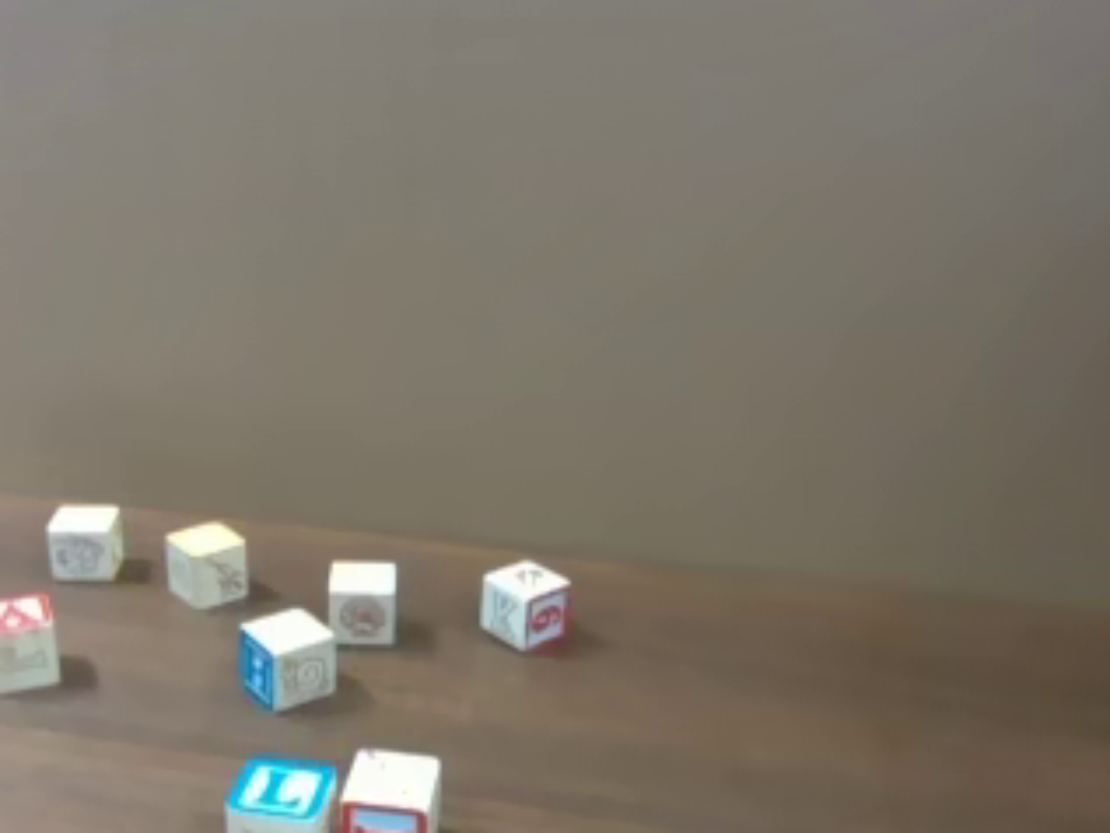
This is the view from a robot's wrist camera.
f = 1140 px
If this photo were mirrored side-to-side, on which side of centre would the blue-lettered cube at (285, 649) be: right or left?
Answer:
right
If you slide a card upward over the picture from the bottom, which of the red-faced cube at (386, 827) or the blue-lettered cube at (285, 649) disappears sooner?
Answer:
the red-faced cube
